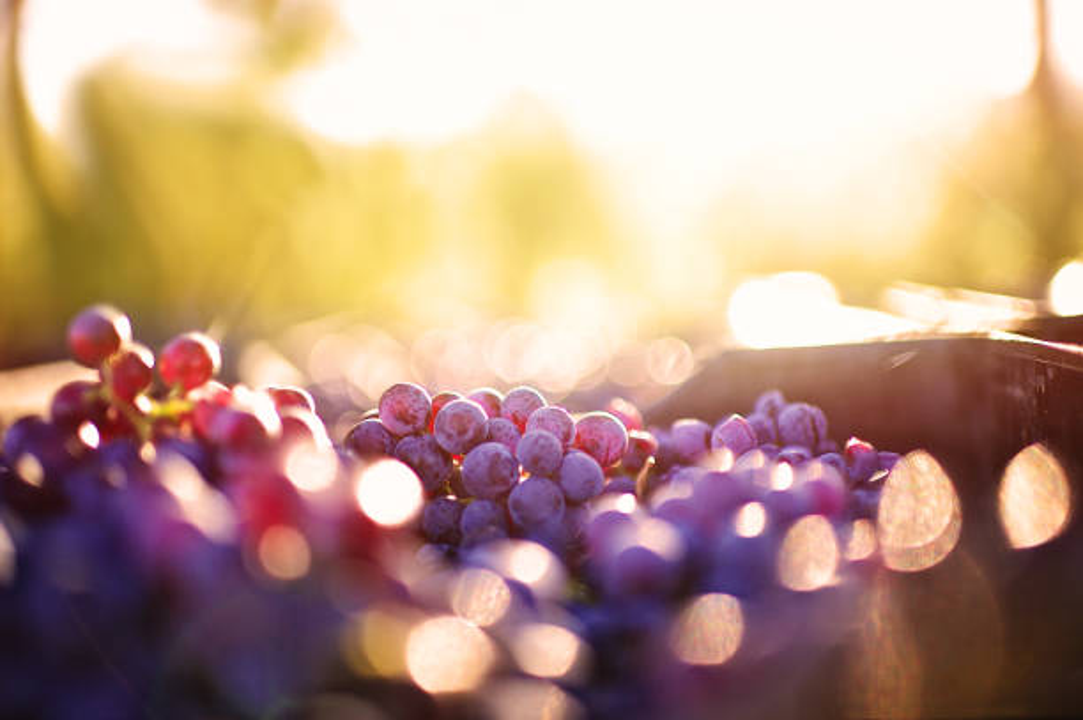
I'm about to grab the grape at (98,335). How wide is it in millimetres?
14
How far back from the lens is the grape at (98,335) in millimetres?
200
